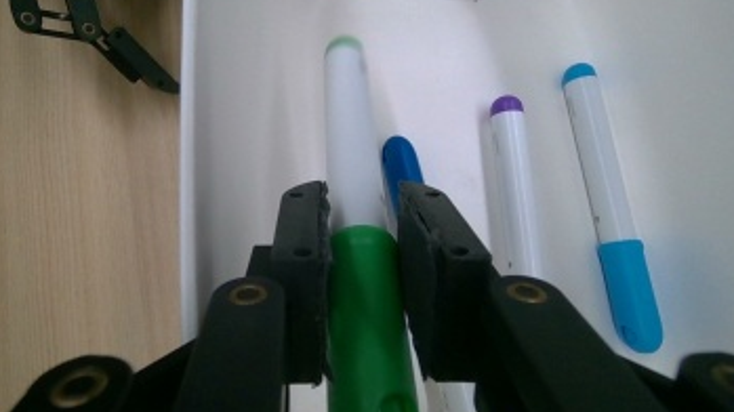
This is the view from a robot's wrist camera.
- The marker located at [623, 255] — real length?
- around 0.132 metres
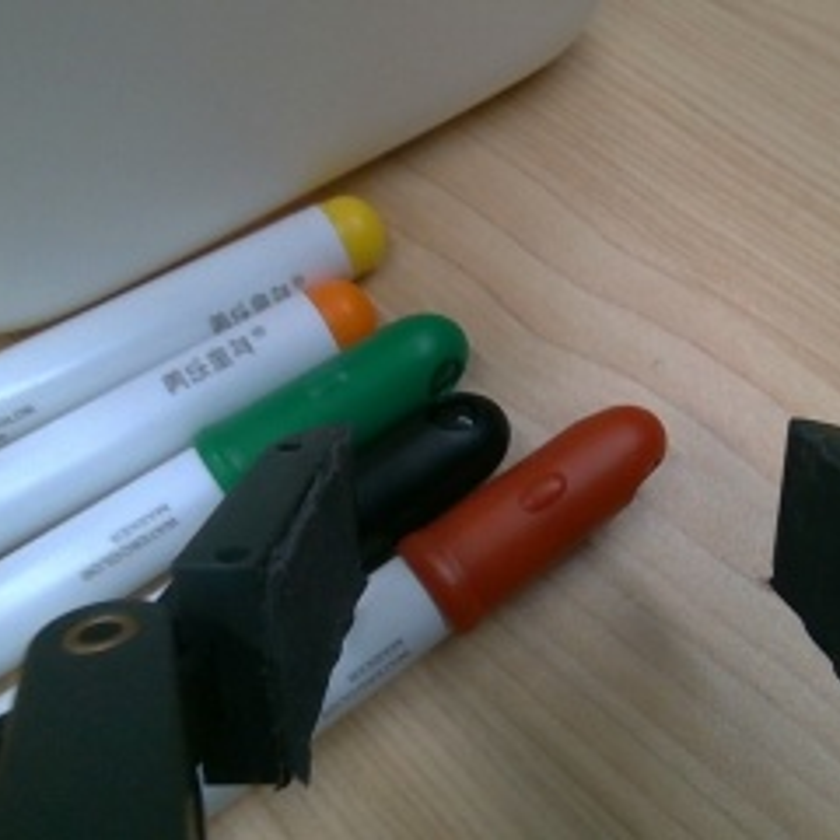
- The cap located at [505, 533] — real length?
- around 0.046 metres
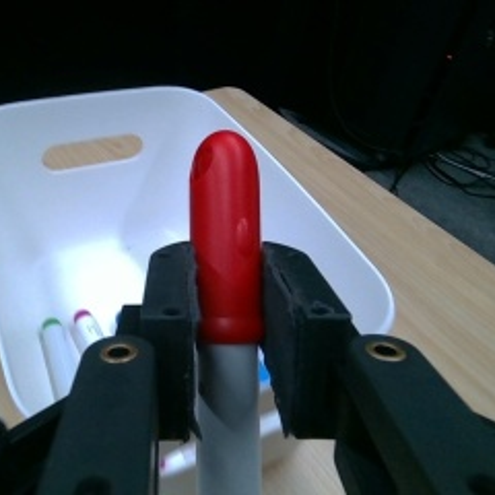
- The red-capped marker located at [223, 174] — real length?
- around 0.049 metres
